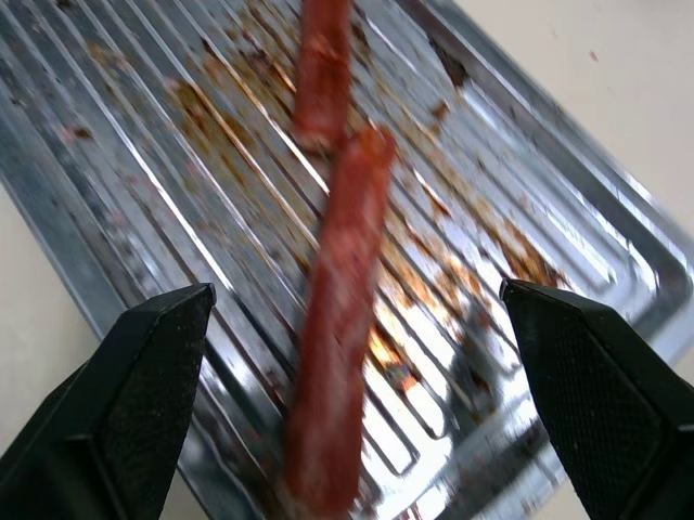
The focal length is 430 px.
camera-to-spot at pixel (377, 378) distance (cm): 11.1
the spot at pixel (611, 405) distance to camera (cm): 6.4
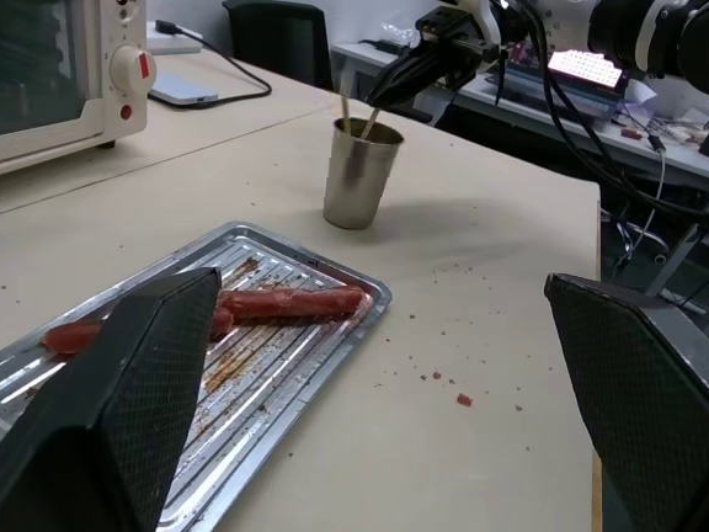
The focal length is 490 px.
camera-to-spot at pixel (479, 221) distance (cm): 50.5
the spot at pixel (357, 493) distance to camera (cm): 22.0
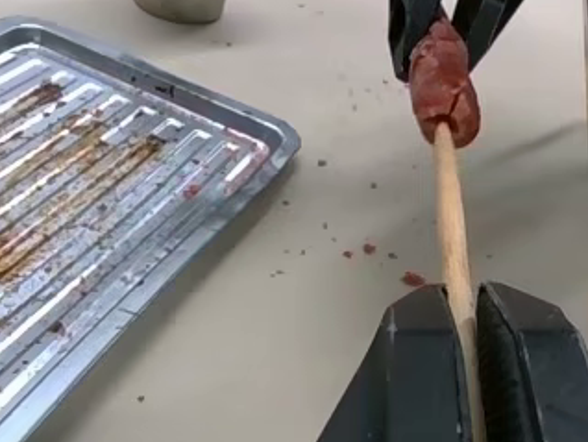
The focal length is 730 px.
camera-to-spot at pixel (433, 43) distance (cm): 18.7
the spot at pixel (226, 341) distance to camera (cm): 23.4
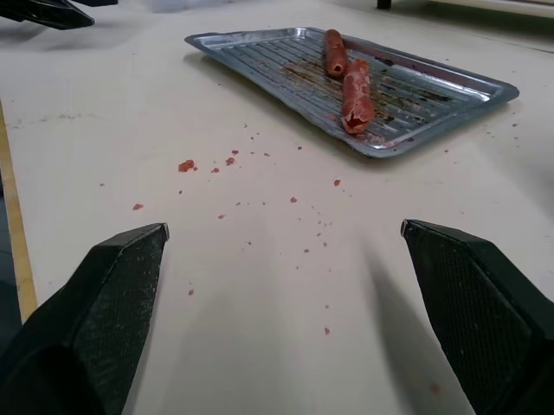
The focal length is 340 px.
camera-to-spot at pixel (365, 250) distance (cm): 13.0
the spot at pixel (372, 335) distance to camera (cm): 10.3
